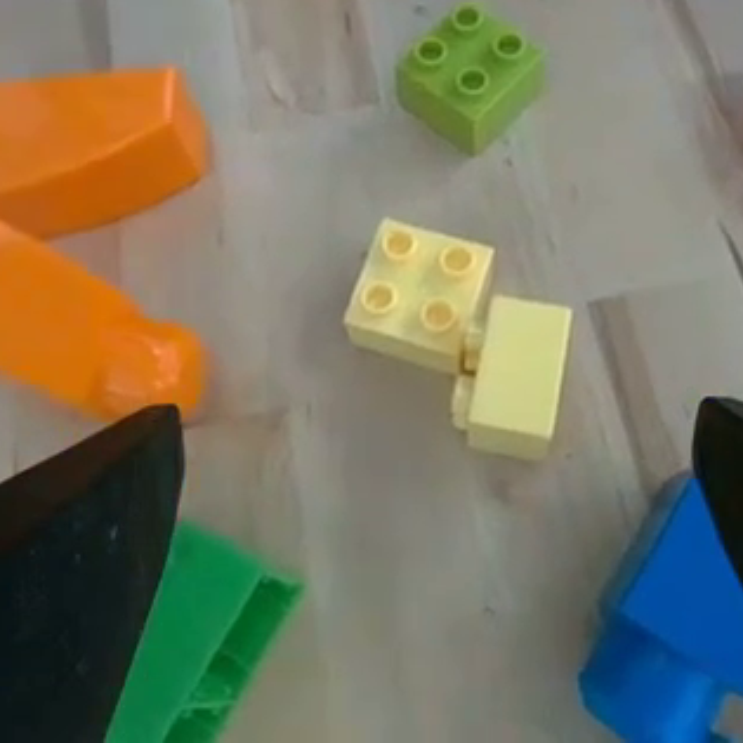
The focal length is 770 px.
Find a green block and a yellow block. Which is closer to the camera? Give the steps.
Green block: pixel (470, 71), depth: about 22.0 cm
Yellow block: pixel (423, 281), depth: about 20.0 cm
Depths: 20.0 < 22.0
Answer: yellow block
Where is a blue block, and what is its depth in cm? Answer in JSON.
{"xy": [685, 652], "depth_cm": 15.3}
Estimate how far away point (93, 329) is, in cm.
19.0
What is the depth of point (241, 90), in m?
0.252
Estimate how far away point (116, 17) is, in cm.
26.9
